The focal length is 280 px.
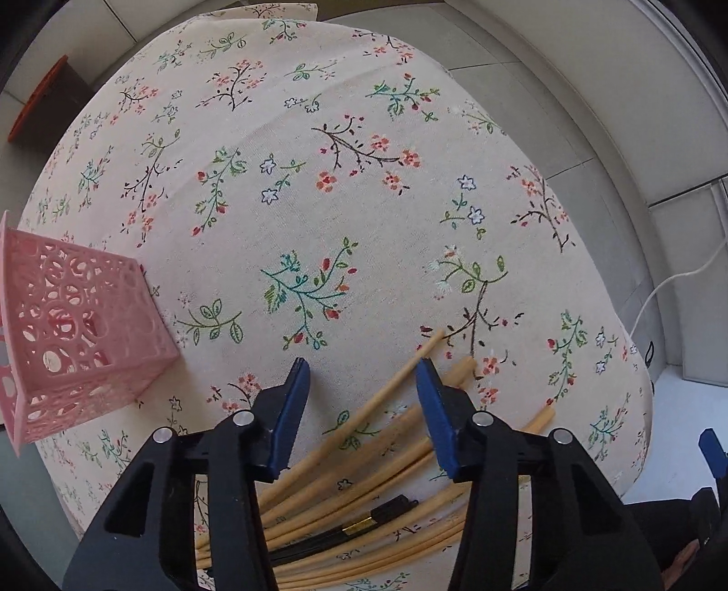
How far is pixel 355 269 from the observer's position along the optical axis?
0.13 metres

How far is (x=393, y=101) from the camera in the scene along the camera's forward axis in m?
0.13

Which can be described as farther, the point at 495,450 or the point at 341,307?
the point at 341,307

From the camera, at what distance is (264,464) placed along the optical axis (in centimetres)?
6.4

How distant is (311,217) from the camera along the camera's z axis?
0.13 metres

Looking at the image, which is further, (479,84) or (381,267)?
(479,84)

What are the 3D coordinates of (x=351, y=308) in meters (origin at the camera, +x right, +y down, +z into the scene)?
(-0.006, 0.005, 0.128)

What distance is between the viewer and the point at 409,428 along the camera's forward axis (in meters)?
0.12

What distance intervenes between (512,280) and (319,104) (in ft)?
0.48

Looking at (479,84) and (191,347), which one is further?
(479,84)

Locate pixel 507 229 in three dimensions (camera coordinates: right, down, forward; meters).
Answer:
(0.074, -0.036, 0.130)

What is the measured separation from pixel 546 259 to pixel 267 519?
21.9 centimetres

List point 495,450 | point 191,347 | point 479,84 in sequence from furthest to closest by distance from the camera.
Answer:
point 479,84 → point 191,347 → point 495,450

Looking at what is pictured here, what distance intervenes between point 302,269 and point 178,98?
0.17 metres

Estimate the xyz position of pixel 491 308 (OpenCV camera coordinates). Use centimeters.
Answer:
(6.3, 0.5, 12.9)

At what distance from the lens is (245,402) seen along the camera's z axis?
4.96 inches

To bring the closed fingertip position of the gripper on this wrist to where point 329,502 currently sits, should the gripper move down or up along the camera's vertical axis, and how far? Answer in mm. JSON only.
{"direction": "down", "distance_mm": 74}

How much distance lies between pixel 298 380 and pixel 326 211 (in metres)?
0.08

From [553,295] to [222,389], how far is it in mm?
184

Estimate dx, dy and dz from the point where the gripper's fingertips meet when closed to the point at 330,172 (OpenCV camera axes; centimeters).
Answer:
(-1.7, -9.8, 0.1)

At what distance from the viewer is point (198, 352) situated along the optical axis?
12.7 centimetres

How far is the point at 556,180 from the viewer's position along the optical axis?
405 mm

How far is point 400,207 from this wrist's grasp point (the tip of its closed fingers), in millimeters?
80

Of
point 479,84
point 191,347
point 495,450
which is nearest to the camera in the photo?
point 495,450

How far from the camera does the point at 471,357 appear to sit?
0.416 ft

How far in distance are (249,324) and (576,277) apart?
18.1 cm

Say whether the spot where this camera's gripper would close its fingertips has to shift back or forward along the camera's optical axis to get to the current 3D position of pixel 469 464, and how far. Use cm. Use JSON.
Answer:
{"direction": "back", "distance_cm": 6.6}
